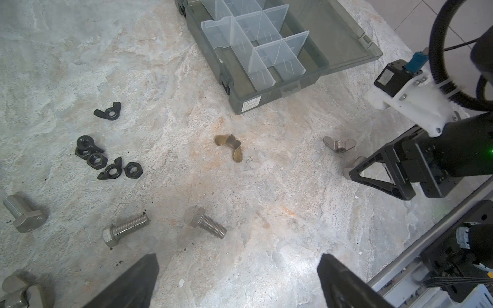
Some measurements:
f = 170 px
**Question:** Using camera axes x right, y down, z forward, what displacement in cm would take the gripper's fingertips to the silver screw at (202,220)?
**Answer:** (-4.8, 2.3, 14.2)

